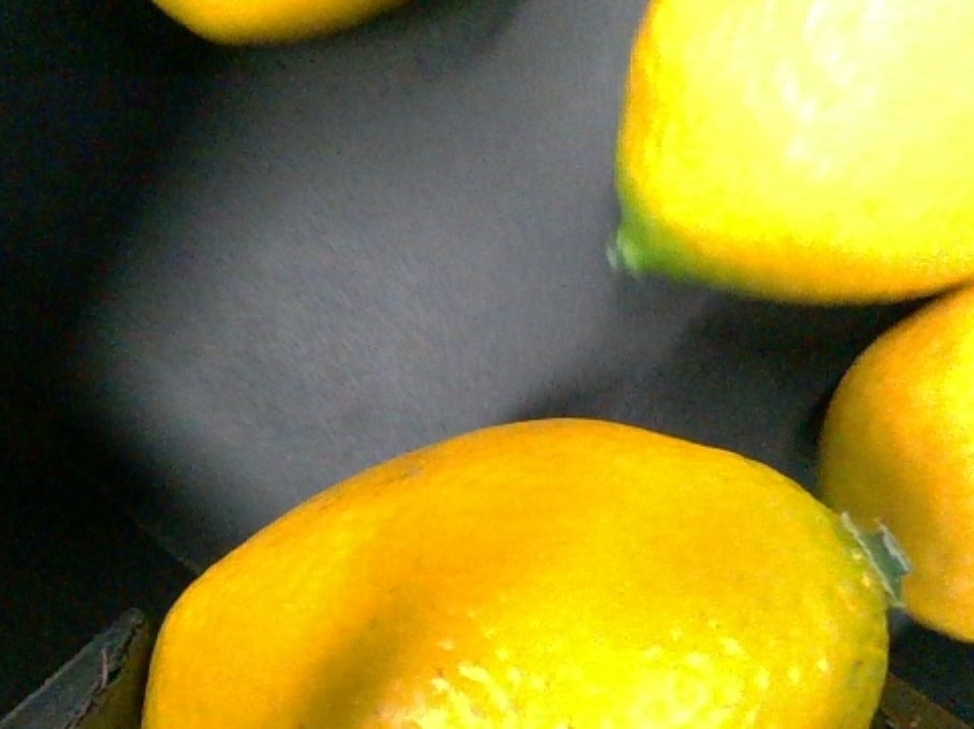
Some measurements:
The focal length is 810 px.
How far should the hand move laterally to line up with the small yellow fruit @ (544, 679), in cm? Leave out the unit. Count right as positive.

0.4

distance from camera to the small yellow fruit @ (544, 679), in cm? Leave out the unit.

6.7

